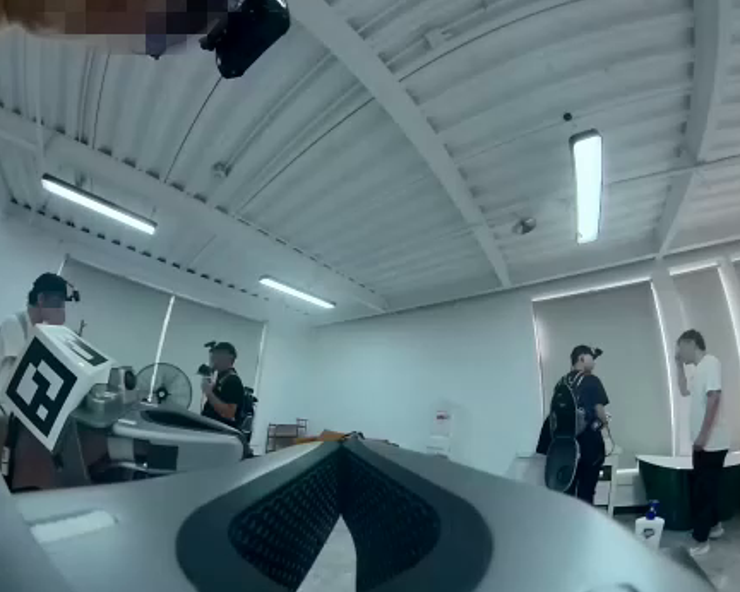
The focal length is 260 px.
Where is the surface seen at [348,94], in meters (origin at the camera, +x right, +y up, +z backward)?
(-0.101, 1.135, -1.268)

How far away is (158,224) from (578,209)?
388.9 centimetres

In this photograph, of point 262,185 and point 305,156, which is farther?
point 262,185

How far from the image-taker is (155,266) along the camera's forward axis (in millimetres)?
3084

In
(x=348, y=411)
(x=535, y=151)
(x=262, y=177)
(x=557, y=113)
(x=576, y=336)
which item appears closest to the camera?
(x=557, y=113)

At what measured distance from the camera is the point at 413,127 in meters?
1.328

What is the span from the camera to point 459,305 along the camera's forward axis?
3531 millimetres

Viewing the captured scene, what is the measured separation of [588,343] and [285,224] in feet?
11.497

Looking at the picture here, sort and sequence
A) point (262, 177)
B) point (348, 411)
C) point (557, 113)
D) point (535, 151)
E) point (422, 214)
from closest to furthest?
point (557, 113), point (535, 151), point (262, 177), point (422, 214), point (348, 411)

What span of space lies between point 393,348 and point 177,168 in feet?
11.354

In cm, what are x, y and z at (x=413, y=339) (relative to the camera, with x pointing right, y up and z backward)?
(64.6, -63.7, -375.2)

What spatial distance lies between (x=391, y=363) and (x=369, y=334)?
2.227 feet

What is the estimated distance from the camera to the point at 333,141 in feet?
5.153

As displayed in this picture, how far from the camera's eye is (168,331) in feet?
10.639

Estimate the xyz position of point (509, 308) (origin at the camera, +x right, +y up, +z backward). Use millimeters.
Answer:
(1775, -144, -3109)

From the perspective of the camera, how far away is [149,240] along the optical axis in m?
2.594

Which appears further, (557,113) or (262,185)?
(262,185)

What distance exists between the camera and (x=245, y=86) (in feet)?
3.804

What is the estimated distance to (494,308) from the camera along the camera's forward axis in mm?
3234

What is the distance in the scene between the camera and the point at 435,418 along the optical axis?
9.626 feet

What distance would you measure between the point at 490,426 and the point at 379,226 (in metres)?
2.579

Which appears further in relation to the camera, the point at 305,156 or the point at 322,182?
the point at 322,182

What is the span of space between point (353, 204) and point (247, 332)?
3.234 m
